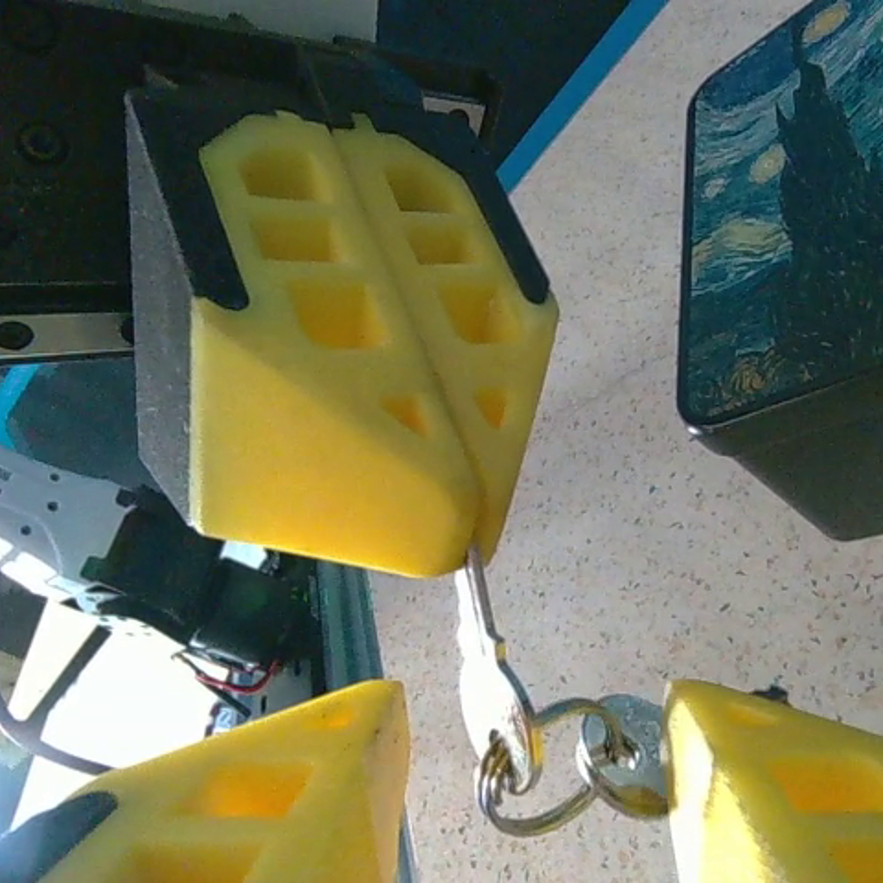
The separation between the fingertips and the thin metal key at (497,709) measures 0.2 inches.
